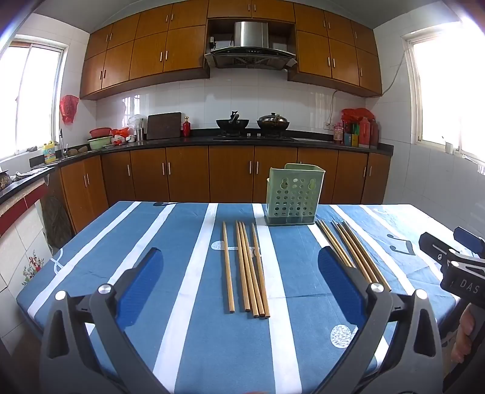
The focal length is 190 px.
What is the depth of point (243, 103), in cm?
193.4
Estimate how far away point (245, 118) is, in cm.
199.5
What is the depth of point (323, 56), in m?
1.40
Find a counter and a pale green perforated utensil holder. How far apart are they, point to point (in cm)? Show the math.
Counter: pixel (188, 273), depth ≈ 29.5 cm
Pale green perforated utensil holder: pixel (292, 197), depth ≈ 44.3 cm
Difference across the image ≈ 25.4 cm
Depth difference = 44.3 - 29.5 = 14.8 cm
Distance = √(difference across the image² + depth difference²) = √(25.4² + 14.8²) = 29.4 cm
